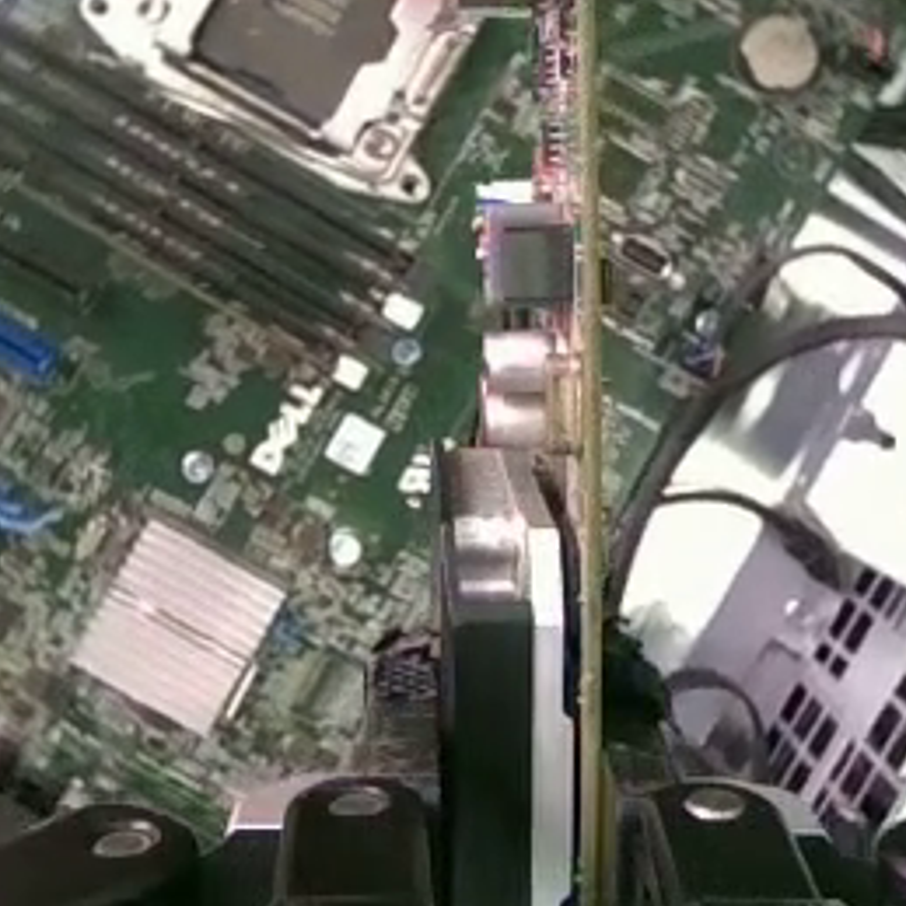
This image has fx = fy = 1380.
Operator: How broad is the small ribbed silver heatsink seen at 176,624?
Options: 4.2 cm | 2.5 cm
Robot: 4.2 cm
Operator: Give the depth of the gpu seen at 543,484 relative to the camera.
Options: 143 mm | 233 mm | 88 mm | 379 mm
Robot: 143 mm
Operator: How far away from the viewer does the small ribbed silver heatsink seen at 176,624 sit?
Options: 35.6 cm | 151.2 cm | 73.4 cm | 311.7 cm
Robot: 35.6 cm
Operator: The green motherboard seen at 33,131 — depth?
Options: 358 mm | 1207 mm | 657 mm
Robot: 358 mm
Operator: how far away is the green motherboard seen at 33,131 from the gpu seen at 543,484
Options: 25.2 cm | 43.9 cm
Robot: 25.2 cm
